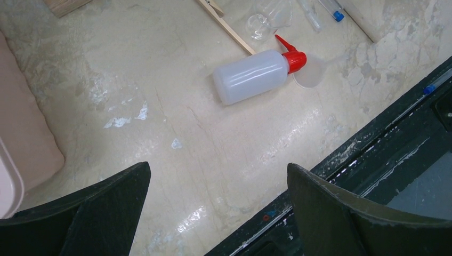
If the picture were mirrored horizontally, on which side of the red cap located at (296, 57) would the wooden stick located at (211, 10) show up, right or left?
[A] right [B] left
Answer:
[A]
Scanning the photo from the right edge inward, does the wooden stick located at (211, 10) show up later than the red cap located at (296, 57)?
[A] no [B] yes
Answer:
[B]
